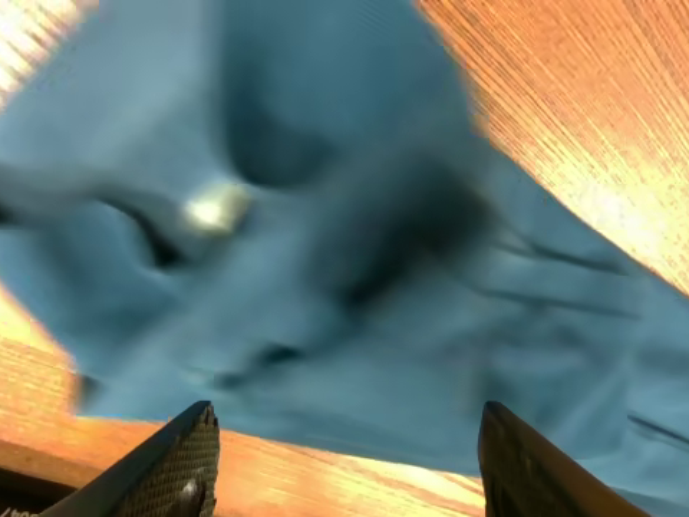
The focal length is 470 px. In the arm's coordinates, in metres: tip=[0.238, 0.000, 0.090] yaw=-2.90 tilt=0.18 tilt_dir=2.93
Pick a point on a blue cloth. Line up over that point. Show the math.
Blue cloth: pixel (323, 216)
Where the gripper would land: (307, 210)
Error right in the image ≈ 0.007 m
Error up in the image ≈ -0.003 m
Image right, in the arm's axes = (cos(yaw), sin(yaw)) = (cos(-2.90), sin(-2.90)) = (-0.971, -0.239)
Image up, in the arm's axes = (-sin(yaw), cos(yaw)) = (0.239, -0.971)
Move = error right × image right + error up × image up = 0.007 × (-0.971, -0.239) + (-0.003) × (0.239, -0.971) = (-0.008, 0.001) m
Goal = tip + move = (0.238, 0.000) + (-0.008, 0.001) = (0.230, 0.001) m
Length of the move = √((-0.008)² + 0.001²) = 0.008 m
Lined up before the move (within 0.02 m)? 0.008 < 0.02, so yes
